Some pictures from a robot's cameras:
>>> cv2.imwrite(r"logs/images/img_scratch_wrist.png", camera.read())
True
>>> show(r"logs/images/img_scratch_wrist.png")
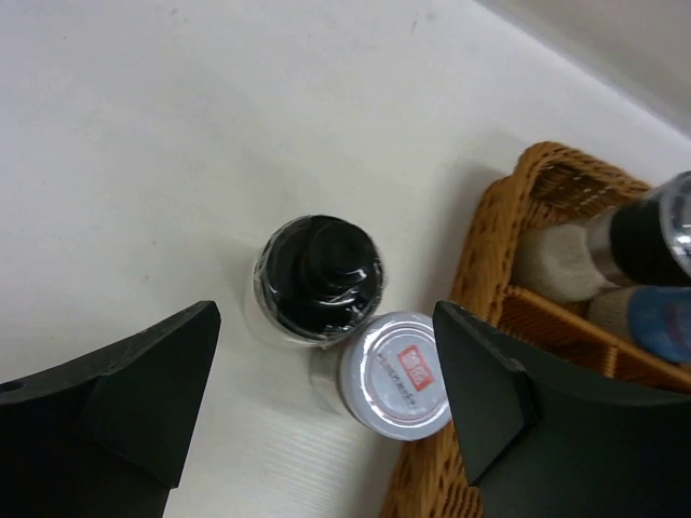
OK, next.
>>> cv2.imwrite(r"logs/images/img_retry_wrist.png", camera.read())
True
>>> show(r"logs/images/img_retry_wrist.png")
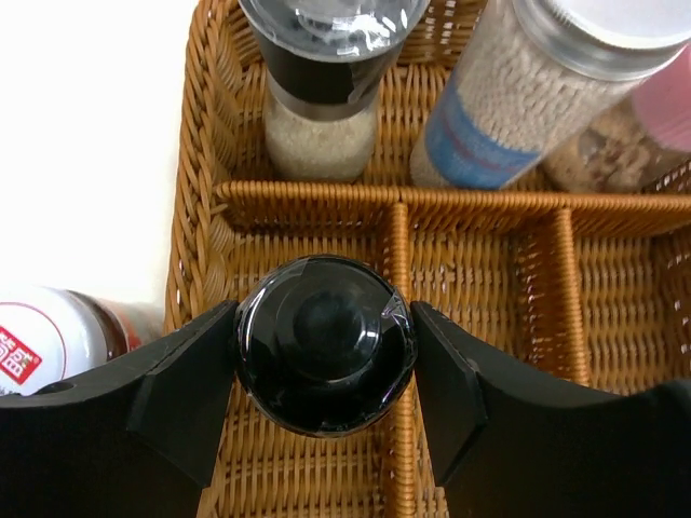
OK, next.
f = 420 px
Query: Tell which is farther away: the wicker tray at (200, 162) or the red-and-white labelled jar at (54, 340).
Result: wicker tray
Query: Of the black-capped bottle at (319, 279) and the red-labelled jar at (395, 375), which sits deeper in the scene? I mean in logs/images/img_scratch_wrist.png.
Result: red-labelled jar
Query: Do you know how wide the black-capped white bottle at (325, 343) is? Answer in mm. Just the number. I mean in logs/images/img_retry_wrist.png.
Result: 53
